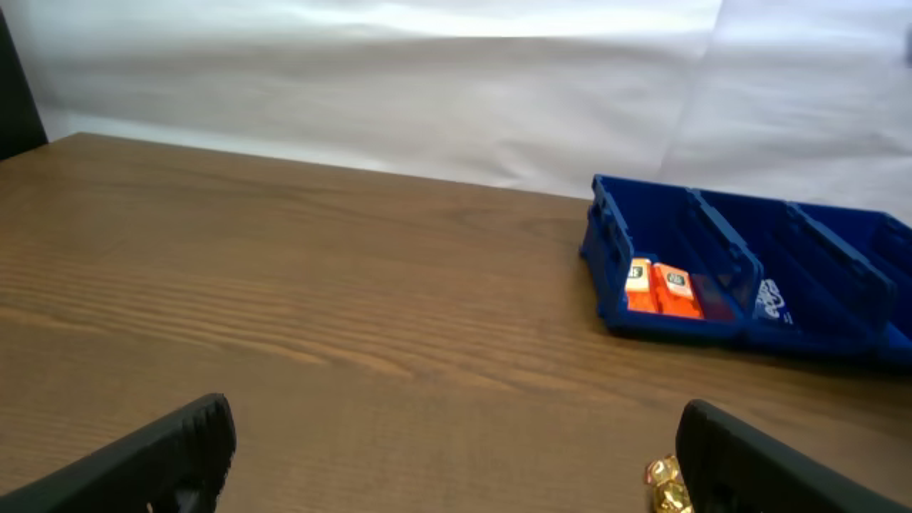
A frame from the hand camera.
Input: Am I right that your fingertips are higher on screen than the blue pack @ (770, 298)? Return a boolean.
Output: False.
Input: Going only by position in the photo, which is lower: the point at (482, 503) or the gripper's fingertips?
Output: The point at (482, 503) is lower in the photo.
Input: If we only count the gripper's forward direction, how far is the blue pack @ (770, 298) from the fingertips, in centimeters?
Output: That'd be 29.0 cm.
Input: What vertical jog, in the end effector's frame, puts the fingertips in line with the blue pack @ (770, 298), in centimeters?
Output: It's 13.7 cm down.
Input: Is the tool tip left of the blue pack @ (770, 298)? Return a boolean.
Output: True
